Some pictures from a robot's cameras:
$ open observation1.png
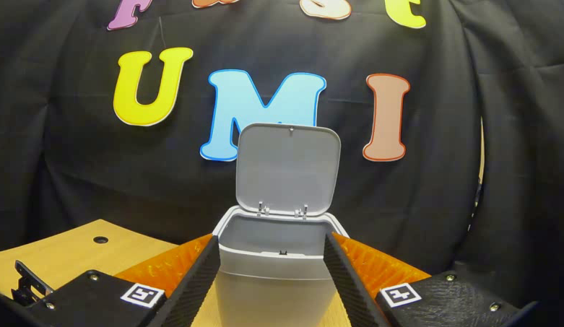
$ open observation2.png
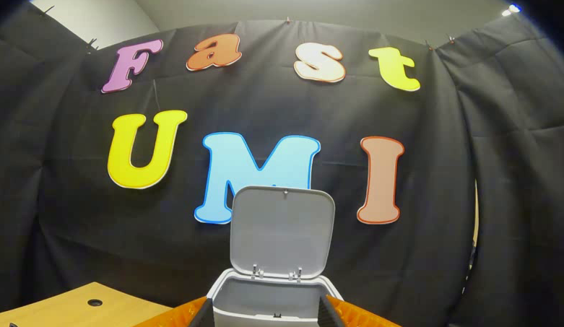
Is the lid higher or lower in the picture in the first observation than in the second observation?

higher

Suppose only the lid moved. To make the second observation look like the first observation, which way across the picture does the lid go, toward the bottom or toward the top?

toward the top

